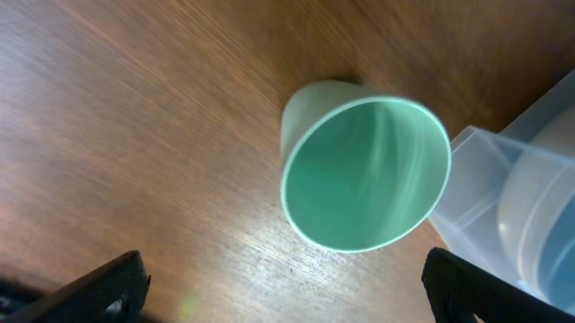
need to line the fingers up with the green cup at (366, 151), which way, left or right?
Right.
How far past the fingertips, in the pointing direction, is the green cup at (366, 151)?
10.7 centimetres.
